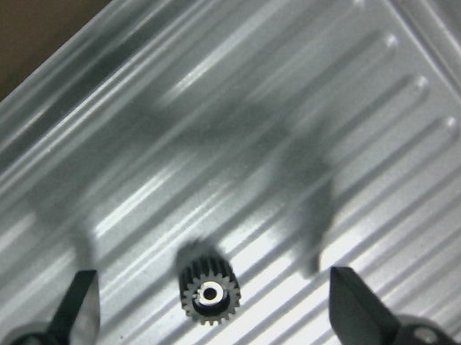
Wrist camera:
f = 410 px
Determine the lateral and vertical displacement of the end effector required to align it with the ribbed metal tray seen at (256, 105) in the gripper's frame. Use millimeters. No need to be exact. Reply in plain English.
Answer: The planar move that aligns the end effector with the ribbed metal tray is 14 mm to the right and 70 mm up.
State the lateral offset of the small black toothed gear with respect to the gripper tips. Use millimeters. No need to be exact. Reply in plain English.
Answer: The off-center distance of the small black toothed gear from the gripper centerline is 2 mm to the left.
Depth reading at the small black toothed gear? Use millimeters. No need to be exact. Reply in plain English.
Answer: In camera coordinates, the small black toothed gear has a depth of 145 mm.
